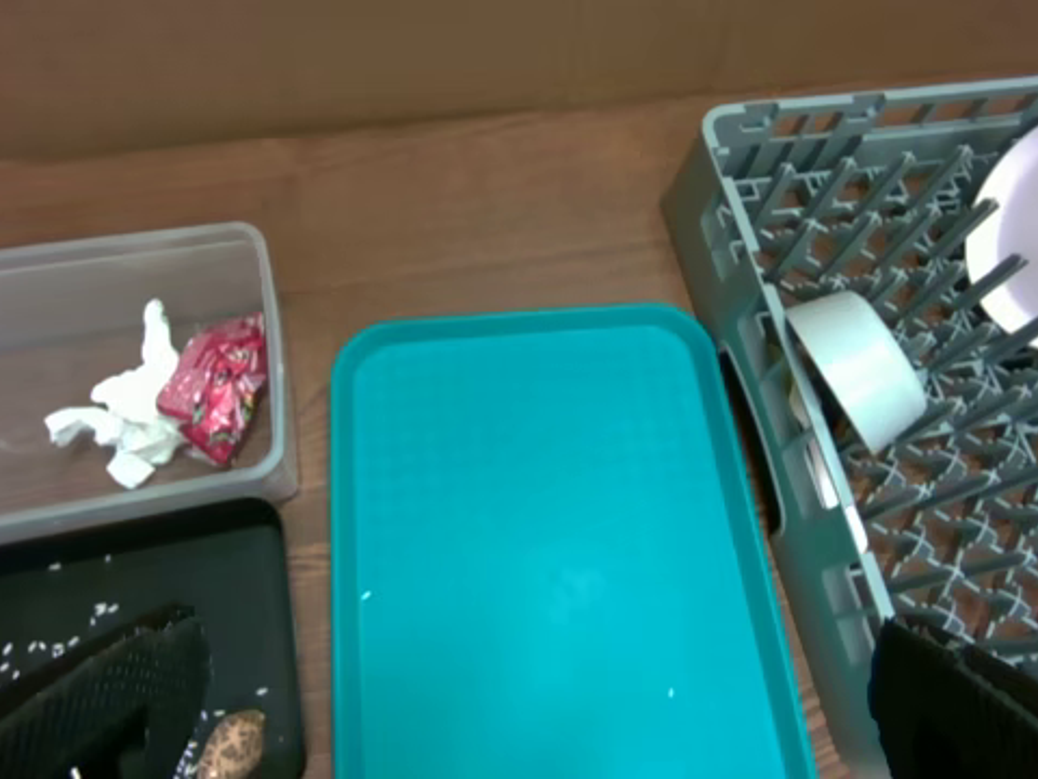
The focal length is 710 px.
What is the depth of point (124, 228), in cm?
58.7
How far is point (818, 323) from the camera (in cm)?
46.1
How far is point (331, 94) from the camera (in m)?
0.612
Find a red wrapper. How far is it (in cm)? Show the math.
Location: (208, 397)
Edges: (180, 359), (255, 397)
Size in pixels = √((255 − 180)² + (397 − 359)²) = 84 px
True size ≈ 5.5 cm
Distance from the camera = focal length × true size / size in pixels = 710 × 5.5 / 84 = 46.5 cm
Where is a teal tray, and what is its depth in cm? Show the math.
Location: (561, 648)
Edges: (331, 546), (761, 541)
Size in pixels = √((761 − 331)² + (546 − 541)²) = 430 px
True size ≈ 30.7 cm
Distance from the camera = focal length × true size / size in pixels = 710 × 30.7 / 430 = 50.7 cm
